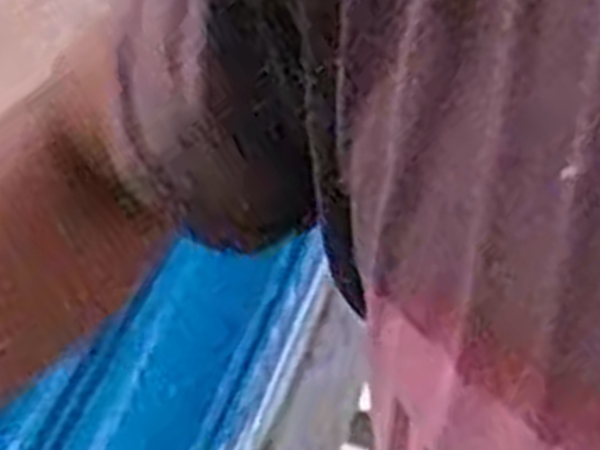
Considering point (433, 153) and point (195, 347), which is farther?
point (195, 347)

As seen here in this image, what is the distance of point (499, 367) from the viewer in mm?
269

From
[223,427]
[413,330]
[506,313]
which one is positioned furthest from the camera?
[223,427]

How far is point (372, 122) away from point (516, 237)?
0.158ft

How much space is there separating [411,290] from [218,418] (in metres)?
0.492

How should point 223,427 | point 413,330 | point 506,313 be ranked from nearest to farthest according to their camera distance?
point 506,313 → point 413,330 → point 223,427

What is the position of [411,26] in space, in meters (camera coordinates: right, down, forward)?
(0.022, -0.040, 0.269)

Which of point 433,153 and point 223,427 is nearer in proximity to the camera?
point 433,153

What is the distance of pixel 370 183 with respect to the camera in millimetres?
297

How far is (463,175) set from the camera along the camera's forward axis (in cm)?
26.5

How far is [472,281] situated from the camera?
0.270 metres

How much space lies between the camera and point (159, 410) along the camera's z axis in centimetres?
76.0

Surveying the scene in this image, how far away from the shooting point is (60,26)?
116.3 centimetres

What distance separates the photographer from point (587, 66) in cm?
23.8

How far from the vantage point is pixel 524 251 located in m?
0.257

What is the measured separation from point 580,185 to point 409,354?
0.069 meters

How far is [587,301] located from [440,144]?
0.044m

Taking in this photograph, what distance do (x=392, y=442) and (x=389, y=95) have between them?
0.087 m

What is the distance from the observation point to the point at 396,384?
1.011 ft

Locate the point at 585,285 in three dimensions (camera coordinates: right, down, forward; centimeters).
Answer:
(5.2, 1.1, 24.8)

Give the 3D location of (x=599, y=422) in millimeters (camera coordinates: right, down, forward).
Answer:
(55, 37, 255)

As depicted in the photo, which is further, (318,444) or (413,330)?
(318,444)

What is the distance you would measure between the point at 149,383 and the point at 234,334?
0.062 metres
